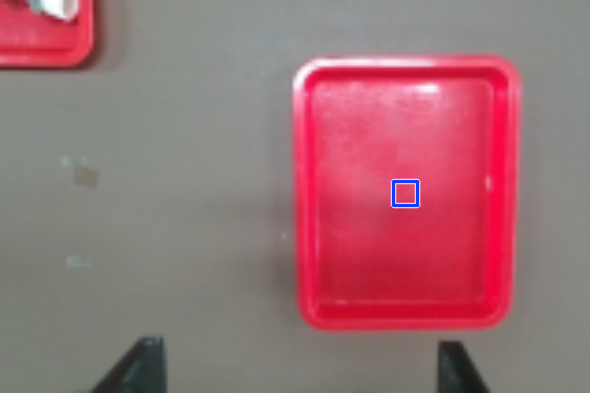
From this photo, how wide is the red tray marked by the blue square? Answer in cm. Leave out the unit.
27
